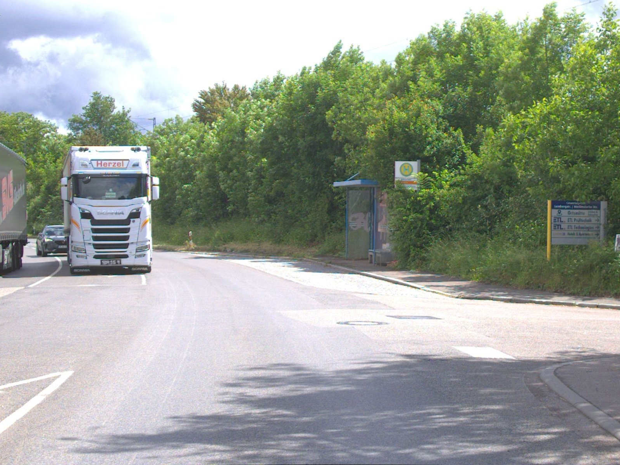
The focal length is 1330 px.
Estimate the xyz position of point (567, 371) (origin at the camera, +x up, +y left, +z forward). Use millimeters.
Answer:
(-1379, -2577, 13290)

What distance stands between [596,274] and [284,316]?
11008mm

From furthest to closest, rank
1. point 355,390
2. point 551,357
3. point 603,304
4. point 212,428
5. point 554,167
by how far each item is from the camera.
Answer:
point 554,167 > point 603,304 > point 551,357 > point 355,390 > point 212,428

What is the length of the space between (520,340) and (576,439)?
28.7 feet

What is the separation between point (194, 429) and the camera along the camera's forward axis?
9.70m

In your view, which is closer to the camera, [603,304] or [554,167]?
[603,304]

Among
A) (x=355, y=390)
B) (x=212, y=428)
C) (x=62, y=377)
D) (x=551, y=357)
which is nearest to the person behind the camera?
(x=212, y=428)

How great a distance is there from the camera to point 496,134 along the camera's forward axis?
42282 mm

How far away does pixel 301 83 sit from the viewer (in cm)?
7232

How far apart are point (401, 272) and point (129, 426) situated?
2936 cm

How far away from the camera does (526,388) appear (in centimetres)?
1201

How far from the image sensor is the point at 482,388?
11.9m

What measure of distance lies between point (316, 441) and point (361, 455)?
0.66 m

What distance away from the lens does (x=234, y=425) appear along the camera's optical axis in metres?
9.89

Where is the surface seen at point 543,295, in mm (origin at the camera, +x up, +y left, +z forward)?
(-1414, -5273, 29941)

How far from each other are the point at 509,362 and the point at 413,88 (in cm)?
3232

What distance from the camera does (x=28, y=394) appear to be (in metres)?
11.8

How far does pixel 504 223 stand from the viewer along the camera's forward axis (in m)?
39.0

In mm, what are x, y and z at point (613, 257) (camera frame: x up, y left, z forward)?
(-564, -6923, 30164)

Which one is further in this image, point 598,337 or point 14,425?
point 598,337

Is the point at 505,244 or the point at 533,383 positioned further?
the point at 505,244

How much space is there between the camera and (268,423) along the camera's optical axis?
9.92m

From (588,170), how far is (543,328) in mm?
12563
